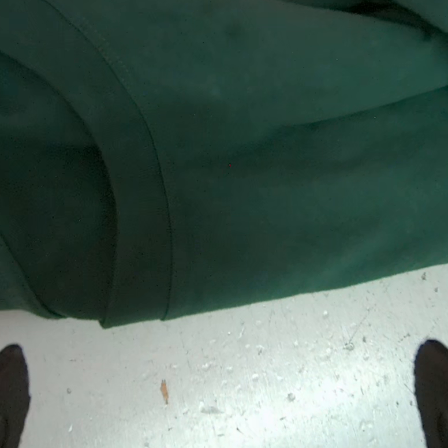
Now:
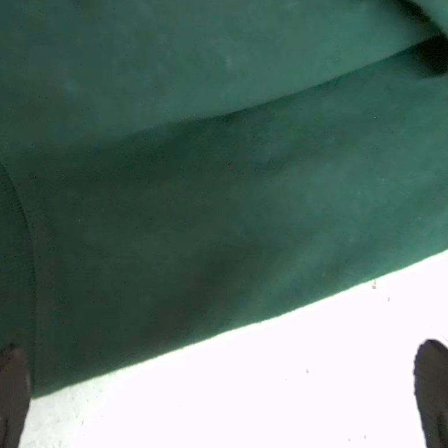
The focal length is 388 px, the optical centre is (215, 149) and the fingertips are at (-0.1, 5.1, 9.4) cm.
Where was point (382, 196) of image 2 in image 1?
[436, 198]
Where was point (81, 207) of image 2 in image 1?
[203, 183]
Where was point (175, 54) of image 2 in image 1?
[289, 74]
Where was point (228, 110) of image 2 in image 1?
[318, 119]
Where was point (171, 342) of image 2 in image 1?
[264, 293]
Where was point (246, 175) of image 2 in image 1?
[326, 171]
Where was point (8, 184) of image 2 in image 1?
[156, 160]
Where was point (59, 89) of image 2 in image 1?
[206, 94]
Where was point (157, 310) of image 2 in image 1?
[253, 268]
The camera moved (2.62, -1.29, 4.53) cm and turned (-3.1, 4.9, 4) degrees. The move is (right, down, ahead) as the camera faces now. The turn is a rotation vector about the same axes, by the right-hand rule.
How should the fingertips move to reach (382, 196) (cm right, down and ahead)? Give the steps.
Same point in image 1: (436, 198)
Lens distortion: small
Without the rotation = (436, 198) rotated by (3.1, -4.9, -4) degrees = (395, 162)
Shift in y = 162 - 196 = -34 px
Pixels from centre = 162 - 149 = 13 px
Depth = (focal length * move down - pixels from centre * move ahead) / shift = (388 * (-1.29) - 13 * 4.53) / (-34) = (-500.52 - 58.89) / (-34) = -559.41 / (-34) = 16.5 cm
Right of the camera = (x - centre x) * depth / focal length = (382 - 215) * 16.5 / 388 = 7.1 cm
Down from the camera = (y - centre y) * depth / focal length = (196 - 149) * 16.5 / 388 = 2.0 cm
From the fingertips = (right, down, depth) - fingertips = (7.1, 2.0, 16.5) - (-0.1, 5.1, 9.4) = (7.2, -3.1, 7.1) cm
Between the fingers? no
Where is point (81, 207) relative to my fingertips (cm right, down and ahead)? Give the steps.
Same point in image 1: (203, 183)
Lens distortion: small
Without the rotation = (203, 183) rotated by (3.1, -4.9, -4) degrees = (171, 164)
Shift in x = 171 - 81 = 90 px
Pixels from centre = 171 - 215 = -44 px
Depth = (focal length * move right - pixels from centre * move ahead) / shift = (388 * 2.62 - (-44) * 4.53) / 90 = (1016.56 - (-199.32)) / 90 = 1215.88 / 90 = 13.5 cm
Right of the camera = (x - centre x) * depth / focal length = (81 - 215) * 13.5 / 388 = -4.7 cm
Down from the camera = (y - centre y) * depth / focal length = (207 - 149) * 13.5 / 388 = 2.0 cm
From the fingertips = (right, down, depth) - fingertips = (-4.7, 2.0, 13.5) - (-0.1, 5.1, 9.4) = (-4.6, -3.1, 4.1) cm
Between the fingers? no
